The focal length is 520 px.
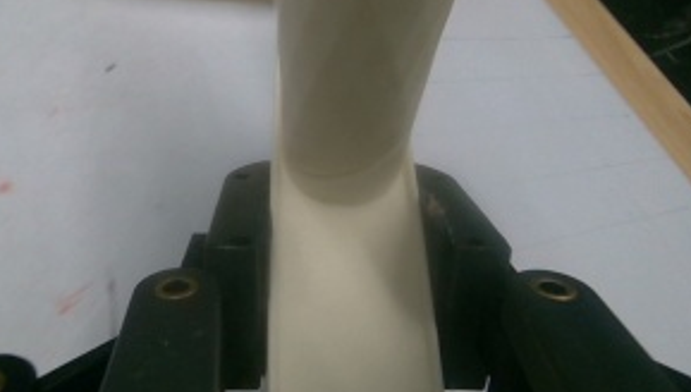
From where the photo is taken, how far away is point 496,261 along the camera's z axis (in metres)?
0.082

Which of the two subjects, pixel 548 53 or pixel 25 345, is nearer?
pixel 25 345

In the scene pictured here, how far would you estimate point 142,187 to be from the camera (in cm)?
16.7

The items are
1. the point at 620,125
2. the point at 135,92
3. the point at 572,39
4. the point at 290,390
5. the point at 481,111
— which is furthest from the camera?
the point at 572,39

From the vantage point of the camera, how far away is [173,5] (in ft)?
0.718

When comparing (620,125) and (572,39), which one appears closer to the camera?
(620,125)

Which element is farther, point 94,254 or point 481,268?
point 94,254

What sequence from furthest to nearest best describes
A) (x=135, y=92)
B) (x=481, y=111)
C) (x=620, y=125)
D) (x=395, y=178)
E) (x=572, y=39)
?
1. (x=572, y=39)
2. (x=620, y=125)
3. (x=481, y=111)
4. (x=135, y=92)
5. (x=395, y=178)

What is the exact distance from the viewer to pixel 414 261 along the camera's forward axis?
0.296 feet

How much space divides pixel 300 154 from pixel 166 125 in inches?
4.15

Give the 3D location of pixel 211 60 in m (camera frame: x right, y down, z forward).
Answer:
(-0.055, -0.056, 0.210)

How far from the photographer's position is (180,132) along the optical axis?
18.5 cm

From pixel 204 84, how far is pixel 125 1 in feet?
0.176

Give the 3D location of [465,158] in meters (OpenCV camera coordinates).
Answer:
(0.051, -0.016, 0.233)

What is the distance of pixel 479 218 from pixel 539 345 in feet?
0.093

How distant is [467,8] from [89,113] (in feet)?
0.717

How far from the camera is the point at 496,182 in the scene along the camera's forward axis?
23.2 cm

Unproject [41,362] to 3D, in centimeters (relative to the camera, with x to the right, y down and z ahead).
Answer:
(-8.0, 4.4, 12.9)

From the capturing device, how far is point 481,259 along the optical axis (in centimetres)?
8.1

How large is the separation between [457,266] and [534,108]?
21.3 centimetres

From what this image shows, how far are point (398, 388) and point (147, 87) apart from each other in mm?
157

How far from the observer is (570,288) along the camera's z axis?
0.077 m

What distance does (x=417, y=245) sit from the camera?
3.64 inches
